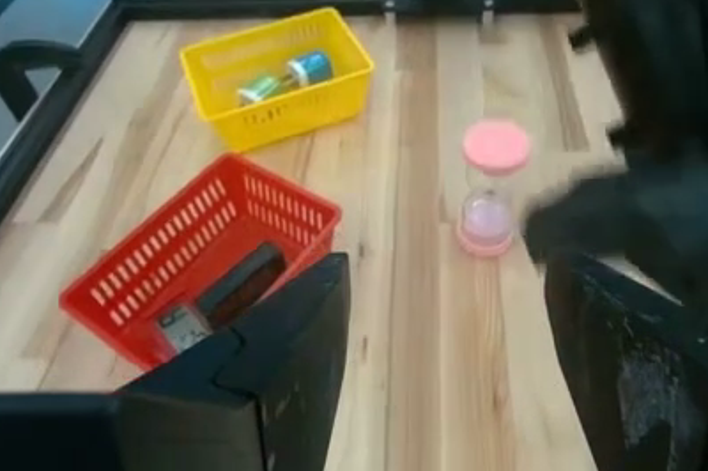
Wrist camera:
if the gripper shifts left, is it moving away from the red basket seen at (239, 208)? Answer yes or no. No.
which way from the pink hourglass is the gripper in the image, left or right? left
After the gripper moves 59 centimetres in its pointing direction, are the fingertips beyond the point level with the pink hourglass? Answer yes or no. Yes.
